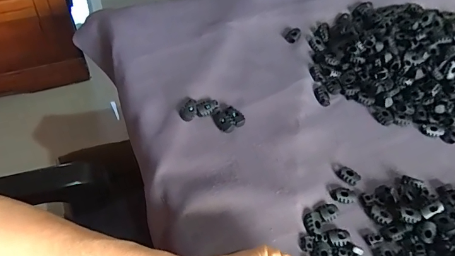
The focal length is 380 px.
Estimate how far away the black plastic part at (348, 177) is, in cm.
40.6
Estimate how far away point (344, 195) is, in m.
0.39
